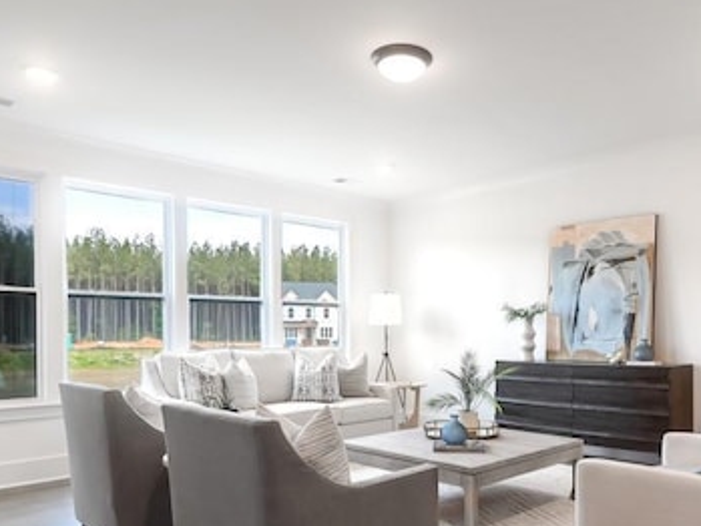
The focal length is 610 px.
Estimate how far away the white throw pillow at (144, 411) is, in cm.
295.8
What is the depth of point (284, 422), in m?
1.997
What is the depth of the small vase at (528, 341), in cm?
580.5
